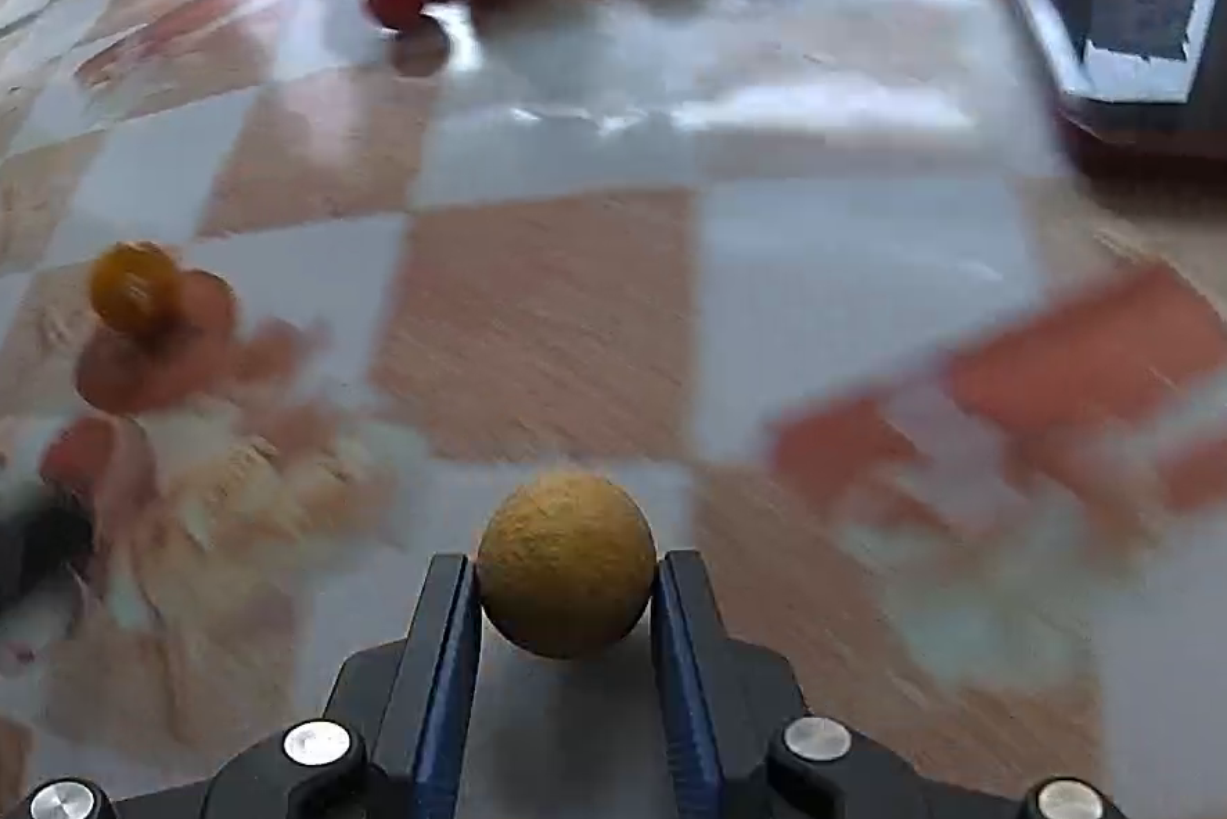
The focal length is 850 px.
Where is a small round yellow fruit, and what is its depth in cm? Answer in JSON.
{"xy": [569, 556], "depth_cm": 10.8}
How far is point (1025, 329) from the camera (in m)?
0.136
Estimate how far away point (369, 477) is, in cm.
15.5
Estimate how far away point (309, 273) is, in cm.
18.8
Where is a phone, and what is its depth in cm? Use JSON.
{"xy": [1162, 56], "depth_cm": 15.0}
